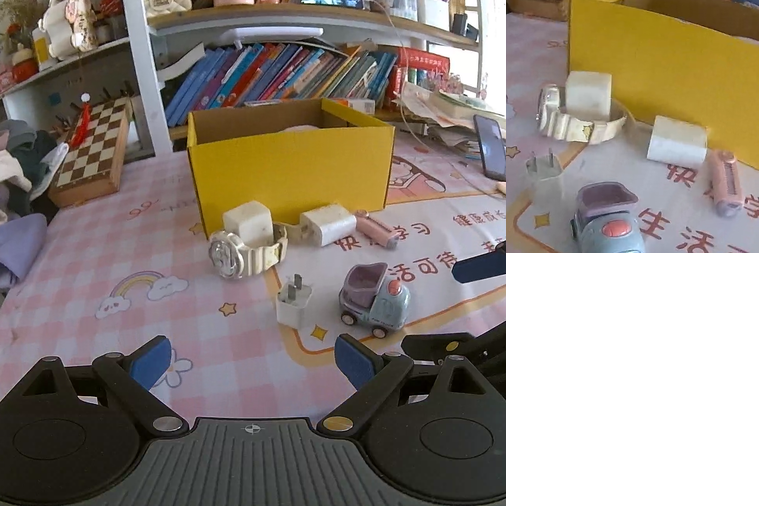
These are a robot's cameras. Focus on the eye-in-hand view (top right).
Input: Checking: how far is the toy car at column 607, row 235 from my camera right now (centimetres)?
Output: 17.8
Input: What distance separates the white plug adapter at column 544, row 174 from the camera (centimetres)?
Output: 22.4
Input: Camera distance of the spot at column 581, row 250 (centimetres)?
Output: 19.2
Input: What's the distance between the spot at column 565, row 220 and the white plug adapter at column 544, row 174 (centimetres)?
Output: 3.8
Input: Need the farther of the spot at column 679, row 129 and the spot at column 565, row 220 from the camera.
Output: spot at column 679, row 129
